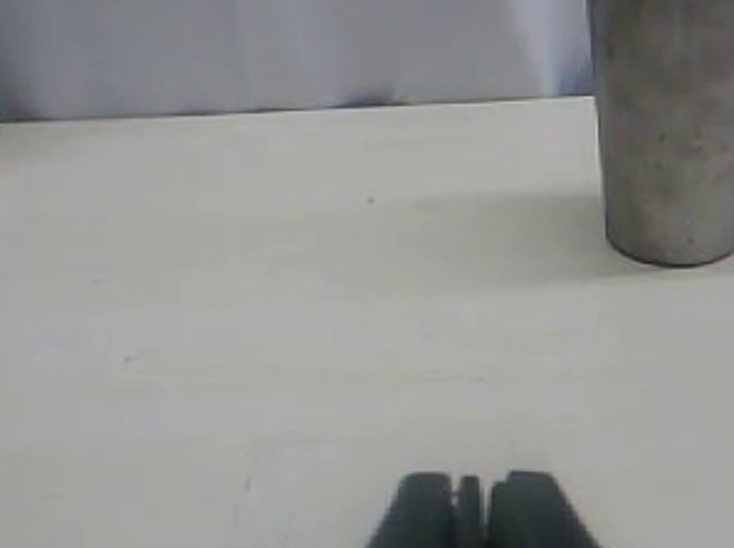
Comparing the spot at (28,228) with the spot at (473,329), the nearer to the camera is the spot at (473,329).
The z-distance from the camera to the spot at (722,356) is 45.1 cm.
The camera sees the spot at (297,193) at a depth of 60.4 cm.
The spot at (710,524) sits 37.5 cm from the camera.
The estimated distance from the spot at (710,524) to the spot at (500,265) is 17.9 cm.
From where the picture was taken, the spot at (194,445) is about 43.9 cm away.
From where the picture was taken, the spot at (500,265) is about 52.5 cm away.
